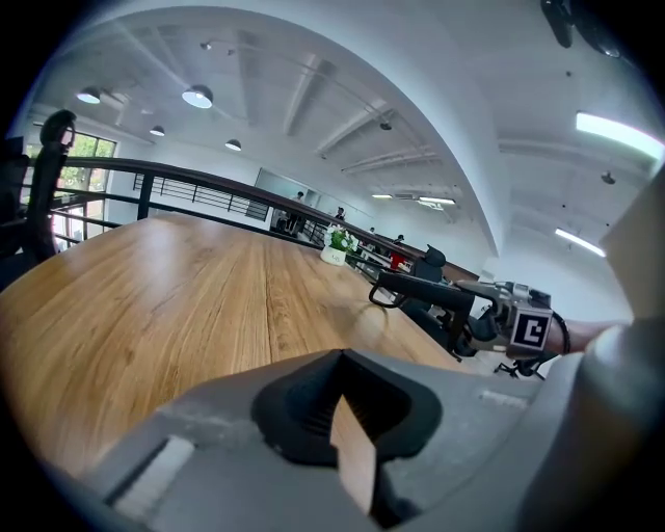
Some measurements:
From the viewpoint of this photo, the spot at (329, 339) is 0.3 meters away.
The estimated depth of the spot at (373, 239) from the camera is 1.2 meters.
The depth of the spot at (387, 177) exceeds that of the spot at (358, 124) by 1.8 meters.
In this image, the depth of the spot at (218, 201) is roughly 4.5 meters.
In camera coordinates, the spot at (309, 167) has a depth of 4.9 meters.
